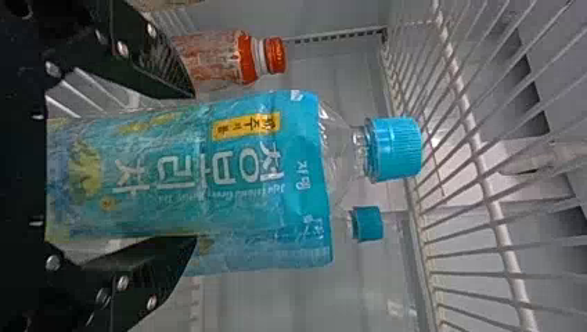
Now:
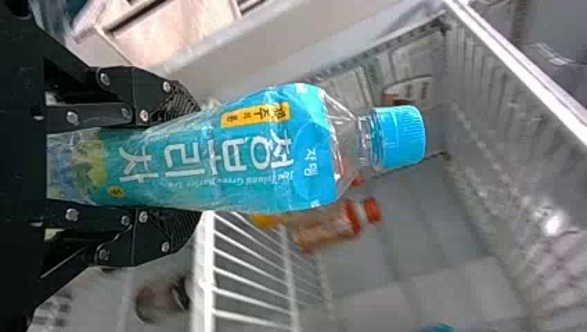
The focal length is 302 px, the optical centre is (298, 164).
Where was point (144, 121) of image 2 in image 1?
moved
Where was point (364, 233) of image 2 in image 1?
hidden
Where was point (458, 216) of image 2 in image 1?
[374, 107]
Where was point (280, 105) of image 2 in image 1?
moved
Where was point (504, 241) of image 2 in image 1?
hidden
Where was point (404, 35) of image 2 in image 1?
out of view
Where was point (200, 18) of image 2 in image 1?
out of view
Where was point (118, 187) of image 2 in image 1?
moved
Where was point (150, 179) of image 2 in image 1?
moved
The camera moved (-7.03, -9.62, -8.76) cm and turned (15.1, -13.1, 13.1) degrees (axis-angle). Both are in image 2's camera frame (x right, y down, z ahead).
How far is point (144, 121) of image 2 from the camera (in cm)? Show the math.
In image 1: it moved, so can't triangulate
Depth ≈ 13.7 cm
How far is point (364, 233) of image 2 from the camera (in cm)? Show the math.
In image 1: hidden, so can't triangulate
Depth ≈ 56.4 cm
